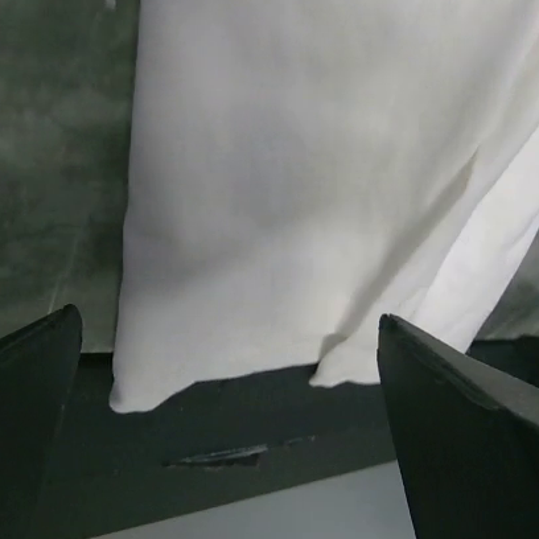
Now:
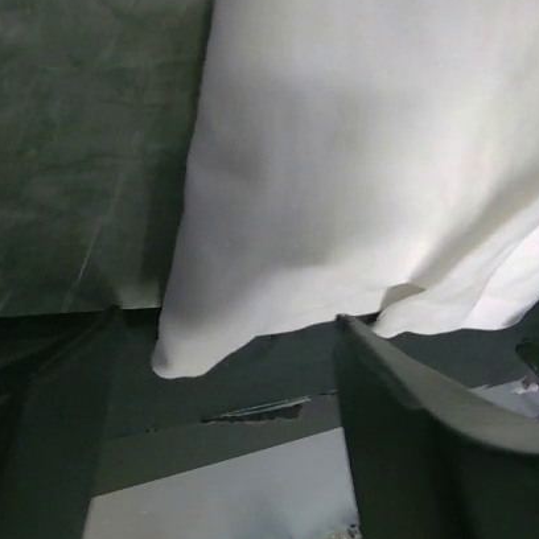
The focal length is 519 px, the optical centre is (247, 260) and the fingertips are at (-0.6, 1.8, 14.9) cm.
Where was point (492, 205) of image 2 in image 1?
[387, 260]
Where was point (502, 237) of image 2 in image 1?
[400, 285]
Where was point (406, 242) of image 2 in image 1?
[324, 295]
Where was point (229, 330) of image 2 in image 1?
[174, 367]
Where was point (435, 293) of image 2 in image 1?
[357, 341]
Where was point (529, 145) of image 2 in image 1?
[403, 211]
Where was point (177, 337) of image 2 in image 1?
[126, 375]
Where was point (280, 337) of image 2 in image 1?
[226, 384]
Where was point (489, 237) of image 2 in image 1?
[388, 287]
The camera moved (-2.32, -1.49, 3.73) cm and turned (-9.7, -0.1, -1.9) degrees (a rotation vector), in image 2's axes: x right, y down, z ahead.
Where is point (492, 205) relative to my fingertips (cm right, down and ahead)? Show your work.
Match in image 1: (387, 260)
Lens distortion: small
With the camera's turn undone = (387, 260) rotated by (9.7, 0.1, 1.9) degrees = (391, 176)
Parallax in x = 391 − 492 = -101 px
Pixels from centre = 391 − 247 = 144 px
Depth = (focal length × move right − pixels from centre × move ahead) ÷ parallax = (519 × (-2.32) − 144 × 3.73) ÷ (-101) = (-1204.08 − 537.12) ÷ (-101) = -1741.2 ÷ (-101) = 17.2 cm
Right of the camera = (x − centre x) × depth ÷ focal length = (492 − 247) × 17.2 ÷ 519 = 8.1 cm
Down from the camera = (y − centre y) × depth ÷ focal length = (205 − 260) × 17.2 ÷ 519 = -1.8 cm
Offset = (right, down, depth) − fingertips = (8.1, -1.8, 17.2) − (-0.6, 1.8, 14.9) = (8.7, -3.6, 2.3) cm
Would the fingertips close on that exact spot? no
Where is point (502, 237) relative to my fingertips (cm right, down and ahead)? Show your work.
Match in image 1: (400, 285)
Lens distortion: small
With the camera's turn undone = (400, 285) rotated by (9.7, 0.1, 1.9) degrees = (402, 202)
Parallax in x = 402 − 502 = -100 px
Pixels from centre = 402 − 247 = 155 px
Depth = (focal length × move right − pixels from centre × move ahead) ÷ parallax = (519 × (-2.32) − 155 × 3.73) ÷ (-100) = (-1204.08 − 578.15) ÷ (-100) = -1782.23 ÷ (-100) = 17.8 cm
Right of the camera = (x − centre x) × depth ÷ focal length = (502 − 247) × 17.8 ÷ 519 = 8.7 cm
Down from the camera = (y − centre y) × depth ÷ focal length = (237 − 260) × 17.8 ÷ 519 = -0.8 cm
Offset = (right, down, depth) − fingertips = (8.7, -0.8, 17.8) − (-0.6, 1.8, 14.9) = (9.3, -2.6, 2.9) cm
Would the fingertips close on that exact spot? no
